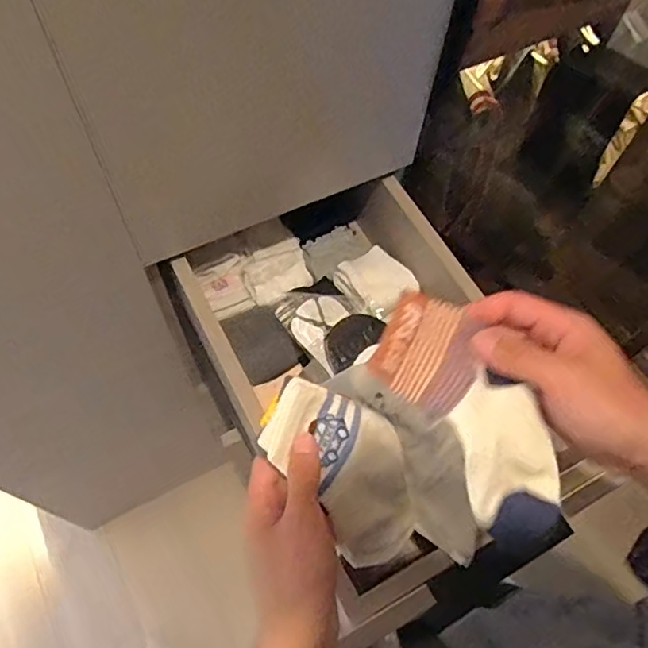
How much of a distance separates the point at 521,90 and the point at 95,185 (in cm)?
72.3

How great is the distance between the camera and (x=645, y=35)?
1.051 metres

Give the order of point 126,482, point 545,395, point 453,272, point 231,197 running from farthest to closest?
point 126,482, point 231,197, point 453,272, point 545,395

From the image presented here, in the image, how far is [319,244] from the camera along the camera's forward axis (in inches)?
31.72

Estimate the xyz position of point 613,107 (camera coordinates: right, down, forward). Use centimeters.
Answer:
(56.5, -42.2, 111.8)

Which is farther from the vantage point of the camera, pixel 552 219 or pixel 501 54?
pixel 552 219

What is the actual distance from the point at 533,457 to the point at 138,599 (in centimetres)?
125.9

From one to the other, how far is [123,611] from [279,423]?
1188 millimetres

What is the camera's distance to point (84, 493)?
0.964 metres

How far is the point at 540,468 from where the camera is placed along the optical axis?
1.193 ft

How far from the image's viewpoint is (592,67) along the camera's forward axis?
3.538 ft

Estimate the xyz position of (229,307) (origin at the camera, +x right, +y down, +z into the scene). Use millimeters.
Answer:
(-123, -21, 745)

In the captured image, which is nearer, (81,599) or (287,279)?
(287,279)

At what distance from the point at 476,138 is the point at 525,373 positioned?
2.559 feet

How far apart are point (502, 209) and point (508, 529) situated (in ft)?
2.673

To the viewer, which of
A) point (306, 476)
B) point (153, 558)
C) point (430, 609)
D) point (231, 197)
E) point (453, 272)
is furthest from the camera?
point (153, 558)

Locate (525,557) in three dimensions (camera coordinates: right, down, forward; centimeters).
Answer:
(18.8, 21.8, 53.4)

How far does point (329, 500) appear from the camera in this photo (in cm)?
42.4

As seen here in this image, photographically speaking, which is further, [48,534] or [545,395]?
[48,534]

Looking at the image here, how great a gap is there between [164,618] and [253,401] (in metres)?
0.937

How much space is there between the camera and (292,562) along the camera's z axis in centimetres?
36.2

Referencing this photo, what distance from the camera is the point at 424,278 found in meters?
0.768

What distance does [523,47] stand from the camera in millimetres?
946
